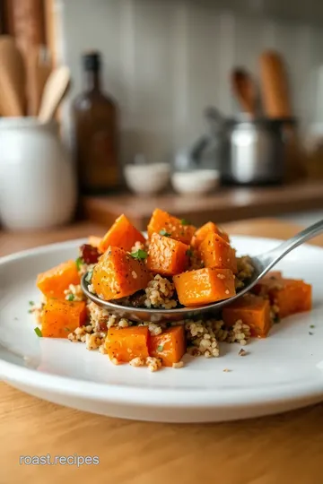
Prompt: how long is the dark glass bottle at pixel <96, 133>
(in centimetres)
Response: Roughly 25.6 cm

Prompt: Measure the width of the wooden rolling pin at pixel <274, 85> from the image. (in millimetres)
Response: Roughly 57 mm

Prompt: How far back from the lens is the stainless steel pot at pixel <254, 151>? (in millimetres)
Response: Roughly 1540 mm

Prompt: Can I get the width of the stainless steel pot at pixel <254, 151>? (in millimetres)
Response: Roughly 150 mm

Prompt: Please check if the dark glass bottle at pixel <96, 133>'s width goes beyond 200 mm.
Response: No

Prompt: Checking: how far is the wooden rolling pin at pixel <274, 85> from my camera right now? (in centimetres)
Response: Roughly 171.3 cm

